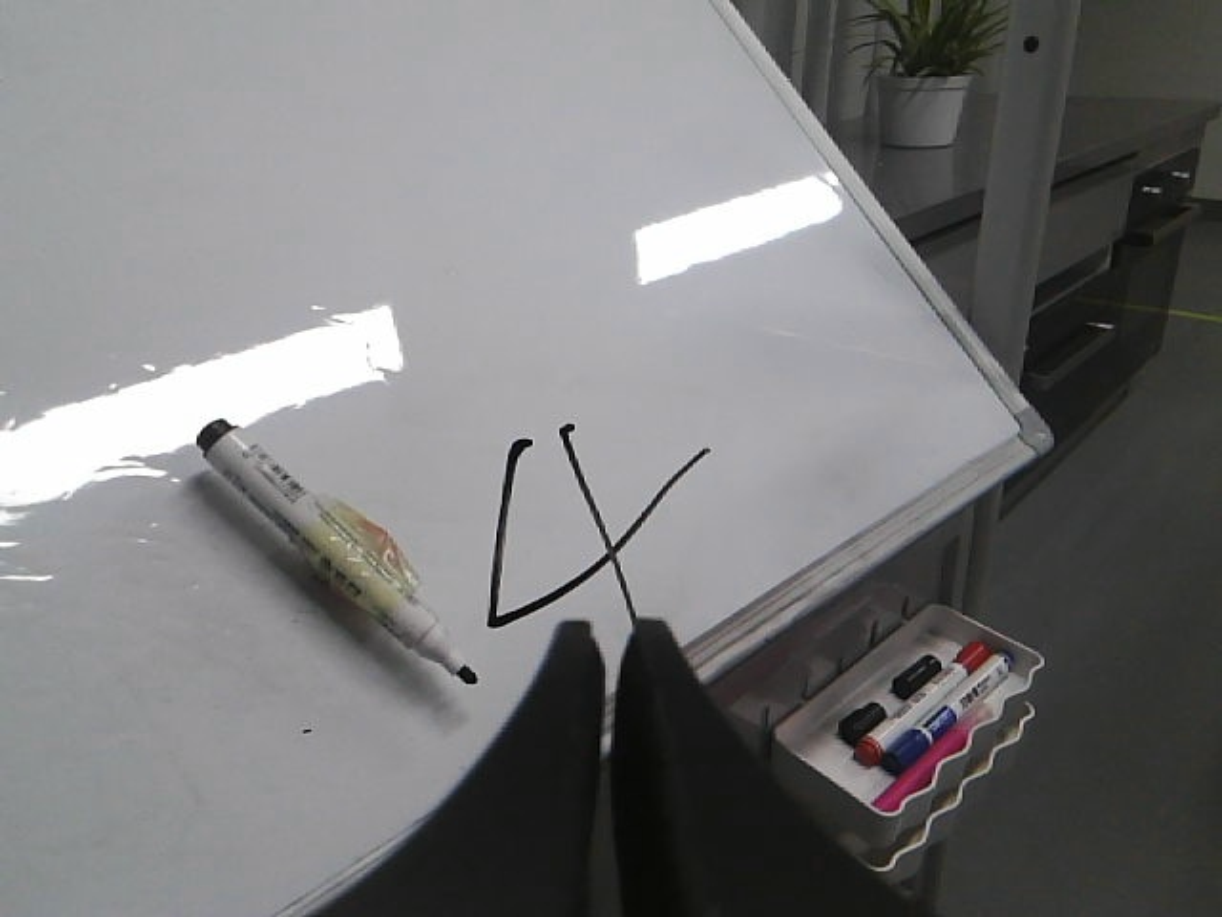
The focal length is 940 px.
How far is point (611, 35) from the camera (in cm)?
60.1
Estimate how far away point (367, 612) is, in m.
0.336
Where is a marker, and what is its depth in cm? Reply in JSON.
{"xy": [350, 549], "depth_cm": 33.4}
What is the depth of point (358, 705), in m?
0.335
